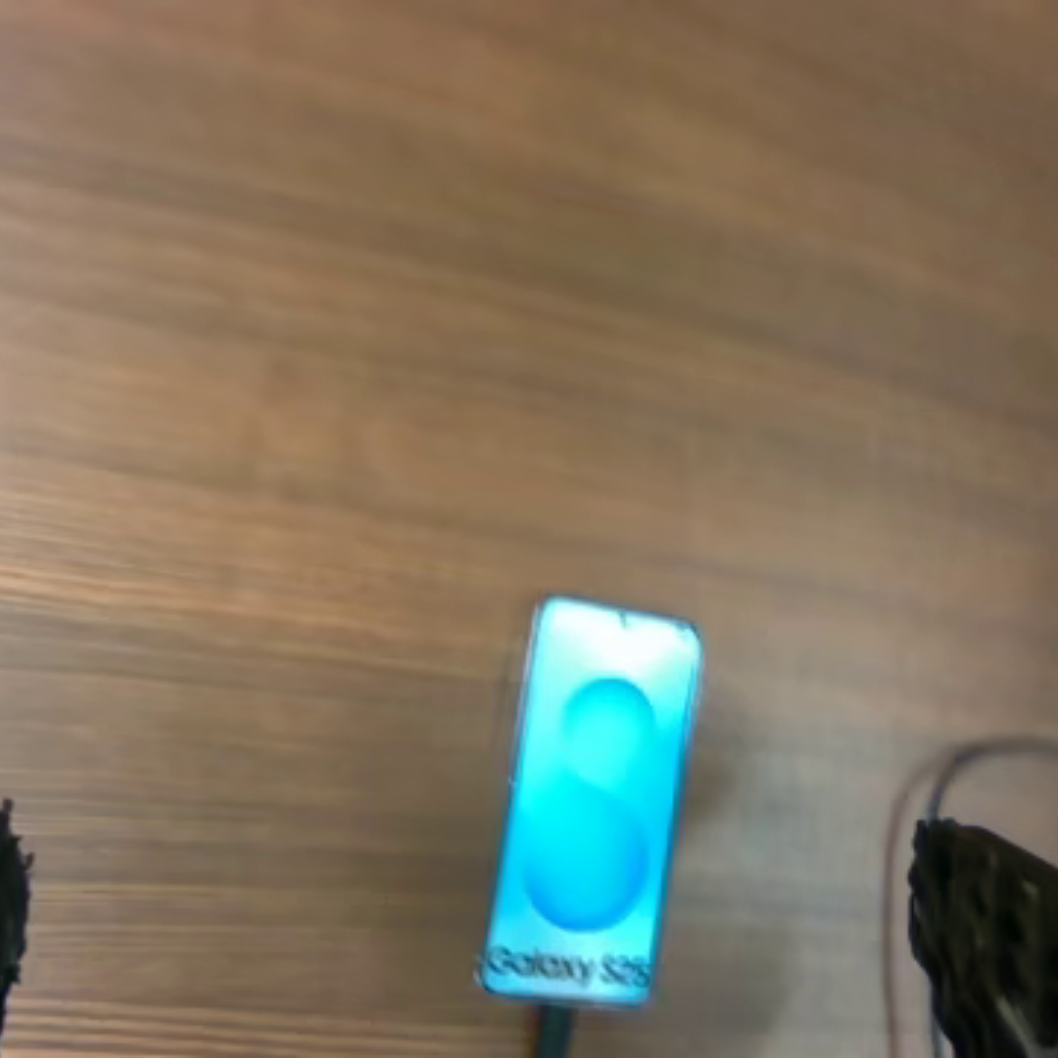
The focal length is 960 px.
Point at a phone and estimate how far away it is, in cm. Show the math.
Location: (612, 662)
Opposite edges: (560, 1001), (623, 610)
Apparent span = √((623 - 560)² + (1001 - 610)²) = 396 px
Physical span ≈ 14.6 cm
Distance = focal length × physical span / apparent span = 960 × 14.6 / 396 = 35.4 cm
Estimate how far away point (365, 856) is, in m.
0.336
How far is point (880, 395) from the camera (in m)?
0.432
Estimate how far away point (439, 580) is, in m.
0.354
